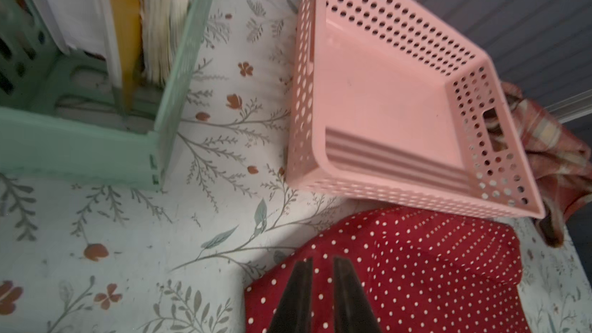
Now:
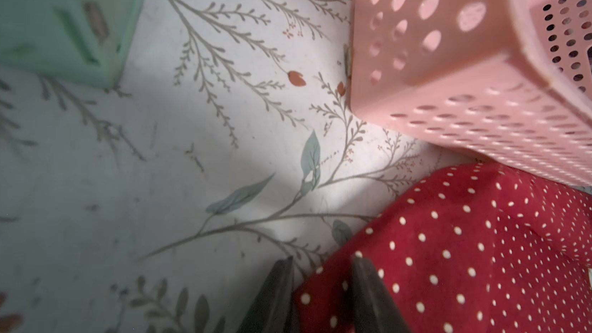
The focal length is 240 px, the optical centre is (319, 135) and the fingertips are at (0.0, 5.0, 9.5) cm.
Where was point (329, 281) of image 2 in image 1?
[264, 281]
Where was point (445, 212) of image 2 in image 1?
[340, 240]
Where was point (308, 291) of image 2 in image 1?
[251, 286]
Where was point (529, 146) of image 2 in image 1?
[401, 195]
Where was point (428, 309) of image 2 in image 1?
[324, 298]
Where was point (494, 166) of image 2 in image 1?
[388, 209]
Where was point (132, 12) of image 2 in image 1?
[168, 153]
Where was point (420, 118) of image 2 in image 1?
[322, 186]
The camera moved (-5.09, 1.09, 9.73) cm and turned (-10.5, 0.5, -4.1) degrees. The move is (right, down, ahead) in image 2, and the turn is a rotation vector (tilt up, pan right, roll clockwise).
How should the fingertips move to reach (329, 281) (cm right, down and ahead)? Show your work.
Same point in image 1: (264, 281)
Lens distortion: small
Corrected for the turn = (264, 281) rotated by (10.5, -0.5, 4.1) degrees = (259, 223)
Disparity in x = 259 - 329 = -70 px
Pixels from centre = 259 - 319 = -60 px
Depth = (focal length × move right - pixels from centre × move ahead) / disparity = (240 × (-5.09) - (-60) × 9.73) / (-70) = (-1221.6 - (-583.8)) / (-70) = -637.8 / (-70) = 9.1 cm
Right of the camera ≈ 0.4 cm
Down from the camera ≈ 5.2 cm
Offset = (right, down, depth) - fingertips = (0.4, 5.2, 9.1) - (0.0, 5.0, 9.5) = (0.4, 0.2, -0.4) cm
Between the fingers? yes
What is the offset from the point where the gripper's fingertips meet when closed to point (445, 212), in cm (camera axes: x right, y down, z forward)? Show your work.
Same point in image 1: (340, 240)
Lens distortion: small
Corrected for the turn = (340, 240) rotated by (10.5, -0.5, 4.1) degrees = (331, 192)
Disparity in x = 331 - 445 = -114 px
Pixels from centre = 331 - 319 = 12 px
Depth = (focal length × move right - pixels from centre × move ahead) / disparity = (240 × (-5.09) - 12 × 9.73) / (-114) = (-1221.6 - 116.76) / (-114) = -1338.36 / (-114) = 11.7 cm
Right of the camera ≈ 6.1 cm
Down from the camera ≈ 3.6 cm
Offset = (right, down, depth) - fingertips = (6.1, 3.6, 11.7) - (0.0, 5.0, 9.5) = (6.1, -1.4, 2.2) cm
Between the fingers? no
